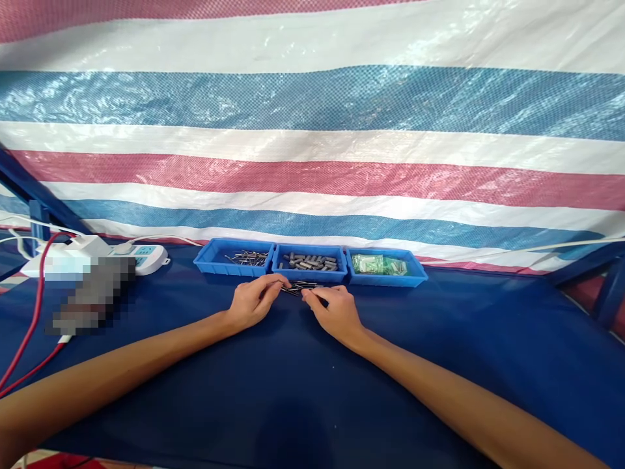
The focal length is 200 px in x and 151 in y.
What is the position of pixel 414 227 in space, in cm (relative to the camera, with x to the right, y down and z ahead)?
(20.3, -1.8, 42.5)

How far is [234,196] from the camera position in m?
0.37

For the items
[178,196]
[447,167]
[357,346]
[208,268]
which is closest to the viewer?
[357,346]

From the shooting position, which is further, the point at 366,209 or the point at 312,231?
the point at 312,231

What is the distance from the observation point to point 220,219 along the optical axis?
0.42m

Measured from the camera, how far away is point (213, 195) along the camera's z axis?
1.163 feet

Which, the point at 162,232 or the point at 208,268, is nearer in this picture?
the point at 208,268

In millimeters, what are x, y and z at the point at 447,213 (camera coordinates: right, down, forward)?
(245, -52, 391)

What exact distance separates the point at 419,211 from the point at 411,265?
159 mm

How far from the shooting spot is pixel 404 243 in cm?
46.0

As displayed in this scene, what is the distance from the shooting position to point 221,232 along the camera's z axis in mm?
458

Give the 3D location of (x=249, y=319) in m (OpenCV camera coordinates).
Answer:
(-0.094, 0.164, 0.292)

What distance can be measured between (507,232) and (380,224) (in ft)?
0.80

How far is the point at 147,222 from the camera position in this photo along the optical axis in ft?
1.42

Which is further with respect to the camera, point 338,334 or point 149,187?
point 149,187

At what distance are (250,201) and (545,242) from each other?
596 mm

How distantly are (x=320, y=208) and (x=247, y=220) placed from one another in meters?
0.16

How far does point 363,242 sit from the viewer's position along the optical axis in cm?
45.7

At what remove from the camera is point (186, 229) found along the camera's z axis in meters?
0.46

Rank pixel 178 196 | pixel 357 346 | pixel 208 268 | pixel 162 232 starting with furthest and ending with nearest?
pixel 162 232 → pixel 208 268 → pixel 178 196 → pixel 357 346

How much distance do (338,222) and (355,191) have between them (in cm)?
9.2

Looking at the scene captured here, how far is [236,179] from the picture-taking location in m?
0.33

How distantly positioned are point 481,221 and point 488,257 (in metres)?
0.14
